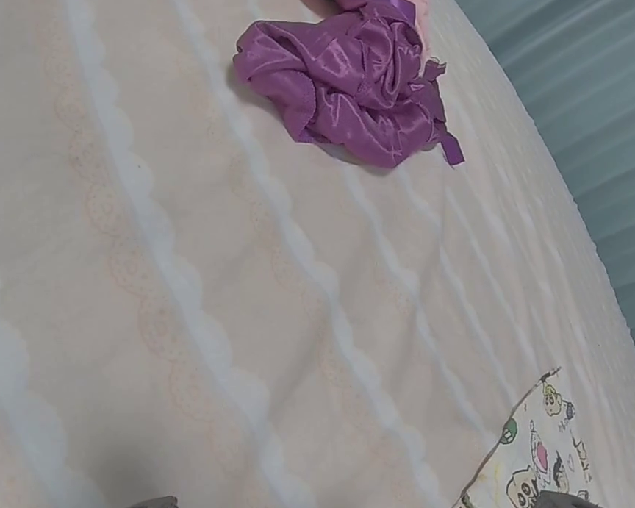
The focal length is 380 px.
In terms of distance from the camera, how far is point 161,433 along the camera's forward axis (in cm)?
13.0

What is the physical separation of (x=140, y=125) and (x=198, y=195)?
4.8 cm

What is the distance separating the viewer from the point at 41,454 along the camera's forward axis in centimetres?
10.1

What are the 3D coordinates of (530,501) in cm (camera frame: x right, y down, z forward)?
(17.0, 19.5, 23.5)

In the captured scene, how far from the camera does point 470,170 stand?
1.491ft

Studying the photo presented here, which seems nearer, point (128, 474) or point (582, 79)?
point (128, 474)

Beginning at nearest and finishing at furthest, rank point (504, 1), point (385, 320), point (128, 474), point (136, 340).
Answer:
point (128, 474) → point (136, 340) → point (385, 320) → point (504, 1)

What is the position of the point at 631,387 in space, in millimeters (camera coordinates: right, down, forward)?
(814, 322, 748)

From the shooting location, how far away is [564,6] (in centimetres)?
110.6

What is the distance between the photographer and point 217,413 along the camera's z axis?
147mm

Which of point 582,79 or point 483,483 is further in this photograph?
point 582,79

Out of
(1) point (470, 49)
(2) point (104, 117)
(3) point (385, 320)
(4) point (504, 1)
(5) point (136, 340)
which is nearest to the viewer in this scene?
(5) point (136, 340)

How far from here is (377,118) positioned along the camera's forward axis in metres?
0.309

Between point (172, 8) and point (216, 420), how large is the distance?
0.864 feet

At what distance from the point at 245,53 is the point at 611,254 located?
1.590 m

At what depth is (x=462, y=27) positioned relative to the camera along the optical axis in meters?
0.946

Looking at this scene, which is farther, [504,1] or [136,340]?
[504,1]

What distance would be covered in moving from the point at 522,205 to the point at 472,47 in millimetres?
566

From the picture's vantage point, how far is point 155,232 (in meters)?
0.168

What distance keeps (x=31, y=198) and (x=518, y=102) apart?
47.68 inches

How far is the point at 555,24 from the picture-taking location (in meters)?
1.147

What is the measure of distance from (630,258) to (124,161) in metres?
1.678

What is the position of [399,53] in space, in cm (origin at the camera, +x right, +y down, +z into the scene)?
(6.3, -16.4, 29.2)
